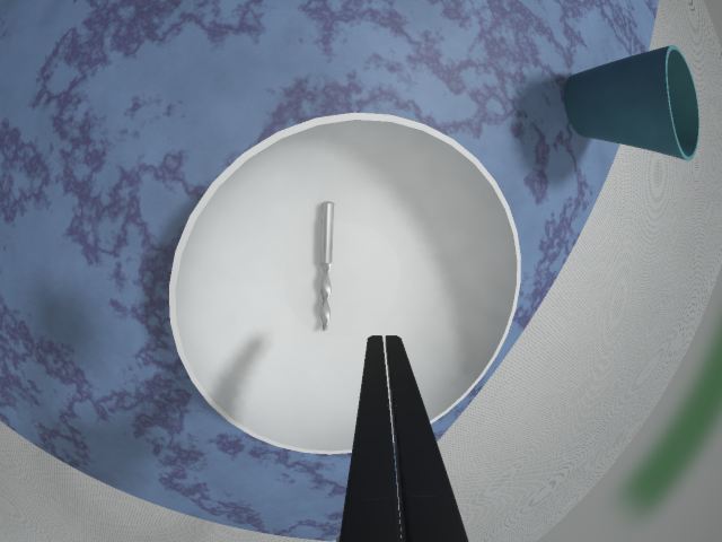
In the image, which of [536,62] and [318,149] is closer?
[318,149]

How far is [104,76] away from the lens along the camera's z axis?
120 mm

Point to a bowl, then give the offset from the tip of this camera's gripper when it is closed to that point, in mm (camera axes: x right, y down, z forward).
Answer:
[385,276], offset (7, -22, 84)

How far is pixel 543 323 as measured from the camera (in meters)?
1.194

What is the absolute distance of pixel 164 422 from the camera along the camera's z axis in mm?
193

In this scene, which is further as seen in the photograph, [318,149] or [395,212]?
[395,212]

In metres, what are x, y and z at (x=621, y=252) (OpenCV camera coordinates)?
(1.313, -0.094, 1.262)

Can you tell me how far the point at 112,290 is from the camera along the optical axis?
0.519 feet

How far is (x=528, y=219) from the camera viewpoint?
229mm

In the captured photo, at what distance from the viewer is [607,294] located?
1.313 m

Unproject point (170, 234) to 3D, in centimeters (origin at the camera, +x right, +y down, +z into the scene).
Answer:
(-10.8, -2.1, 16.2)

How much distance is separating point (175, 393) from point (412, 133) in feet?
0.719

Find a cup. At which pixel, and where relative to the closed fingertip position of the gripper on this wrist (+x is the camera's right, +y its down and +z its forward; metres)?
(637, 103), offset (0.175, -0.137, 0.019)

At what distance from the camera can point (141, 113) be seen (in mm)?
136

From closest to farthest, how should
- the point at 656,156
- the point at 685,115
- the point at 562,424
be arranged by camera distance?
the point at 685,115
the point at 656,156
the point at 562,424

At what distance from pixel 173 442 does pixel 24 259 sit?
0.575ft

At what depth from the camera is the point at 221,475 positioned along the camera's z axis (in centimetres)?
22.1

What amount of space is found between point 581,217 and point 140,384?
1.268ft

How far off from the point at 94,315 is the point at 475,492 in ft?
6.752
